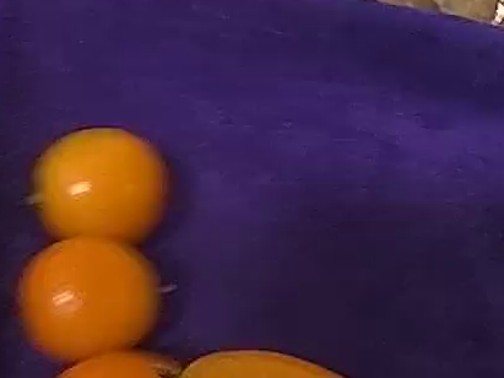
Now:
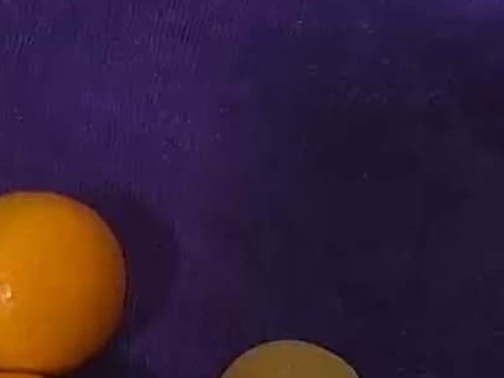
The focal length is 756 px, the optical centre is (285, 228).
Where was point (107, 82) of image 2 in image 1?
[147, 71]
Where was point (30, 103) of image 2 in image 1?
[94, 83]
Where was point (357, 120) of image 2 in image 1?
[322, 104]
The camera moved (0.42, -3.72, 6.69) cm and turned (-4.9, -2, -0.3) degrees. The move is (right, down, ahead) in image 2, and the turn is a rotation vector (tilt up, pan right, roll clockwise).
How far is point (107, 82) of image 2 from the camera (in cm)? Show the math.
Match in image 1: (147, 71)
Lens distortion: too large to triangulate
Depth ≈ 16.2 cm
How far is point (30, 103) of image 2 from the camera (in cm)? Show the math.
Match in image 1: (94, 83)
Lens distortion: too large to triangulate
Depth ≈ 15.5 cm
